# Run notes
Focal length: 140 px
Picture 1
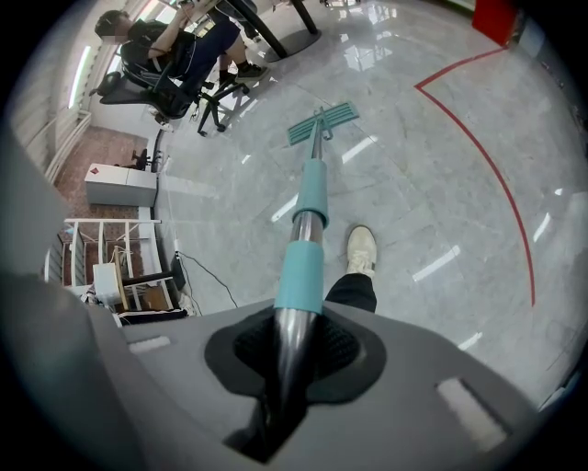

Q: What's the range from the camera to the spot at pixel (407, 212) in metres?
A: Approximately 0.398 m
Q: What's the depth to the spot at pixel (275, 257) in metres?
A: Approximately 0.649 m
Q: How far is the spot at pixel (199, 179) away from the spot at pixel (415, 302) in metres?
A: Approximately 1.576 m
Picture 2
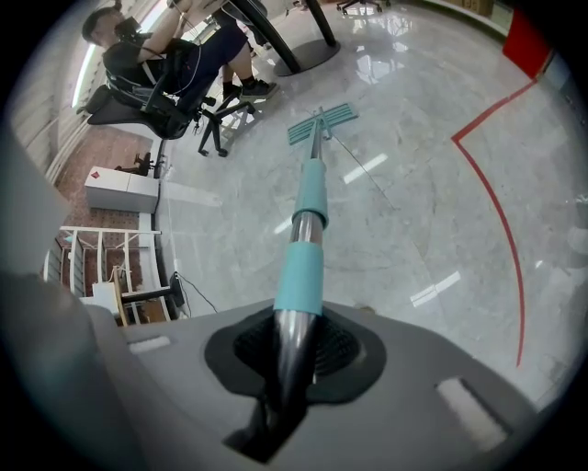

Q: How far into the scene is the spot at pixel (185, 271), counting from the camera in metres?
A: Approximately 1.097 m
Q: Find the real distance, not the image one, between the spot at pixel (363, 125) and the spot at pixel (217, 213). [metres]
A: Approximately 0.932 m
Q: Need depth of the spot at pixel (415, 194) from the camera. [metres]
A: Approximately 0.360 m
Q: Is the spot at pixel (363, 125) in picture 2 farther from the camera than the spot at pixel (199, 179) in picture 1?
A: No
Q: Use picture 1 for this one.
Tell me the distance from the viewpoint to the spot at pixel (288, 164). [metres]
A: Approximately 0.598 m
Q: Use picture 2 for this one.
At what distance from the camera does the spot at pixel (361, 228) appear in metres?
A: Approximately 0.445 m
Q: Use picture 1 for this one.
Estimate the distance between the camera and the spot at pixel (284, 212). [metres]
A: Approximately 0.616 m
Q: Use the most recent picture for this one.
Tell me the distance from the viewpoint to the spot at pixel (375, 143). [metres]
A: Approximately 0.414 m
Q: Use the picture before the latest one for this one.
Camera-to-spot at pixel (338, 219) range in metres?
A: Approximately 0.510 m
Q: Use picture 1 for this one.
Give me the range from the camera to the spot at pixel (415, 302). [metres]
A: Approximately 0.385 m
